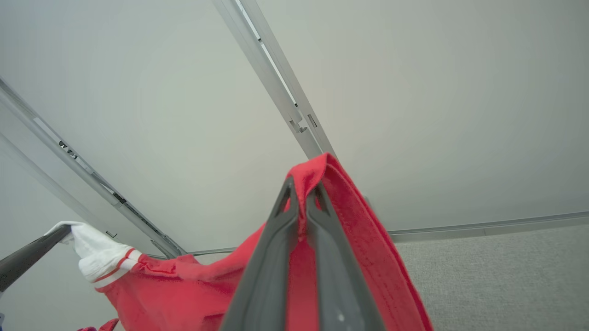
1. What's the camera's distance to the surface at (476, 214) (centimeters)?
That's 54.6 centimeters.
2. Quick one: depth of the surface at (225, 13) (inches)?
I'd estimate 18.7 inches.
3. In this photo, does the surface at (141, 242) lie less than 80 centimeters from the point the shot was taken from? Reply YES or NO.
NO
